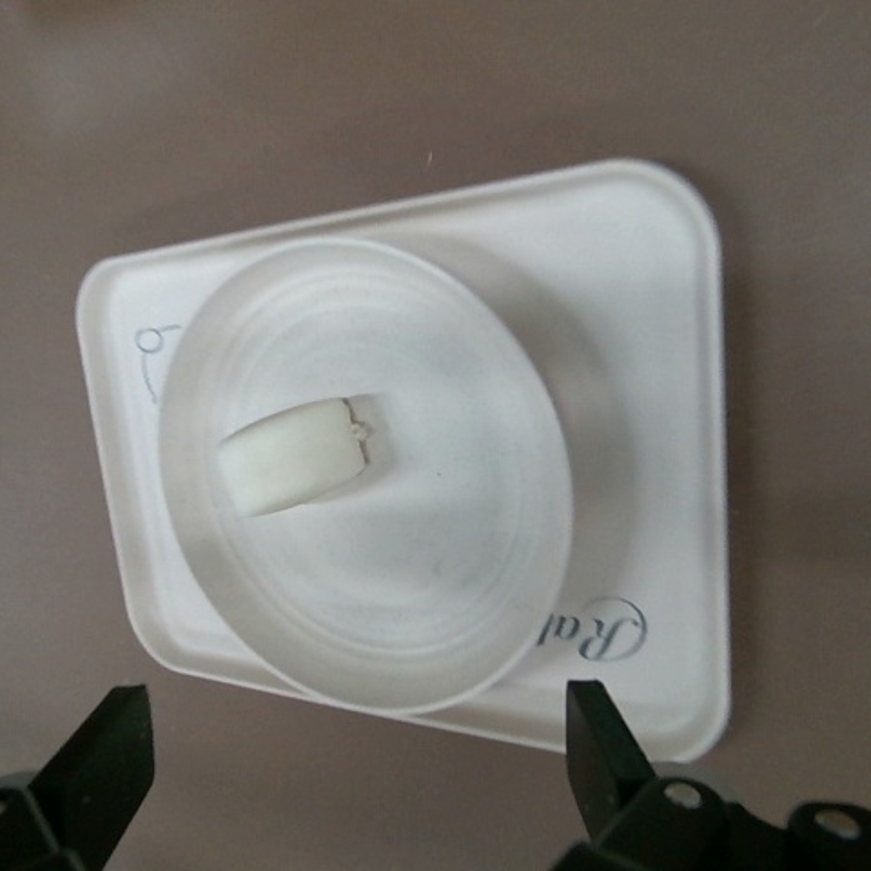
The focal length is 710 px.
end-effector offset to the bun @ (x=296, y=458):
left by 3.3 cm / up by 3.6 cm / forward by 13.4 cm
side shift to align with the plate @ (x=440, y=599):
right by 2.7 cm
EE-frame delta to the tray @ (x=637, y=289):
right by 9.1 cm / up by 10.1 cm / forward by 8.6 cm
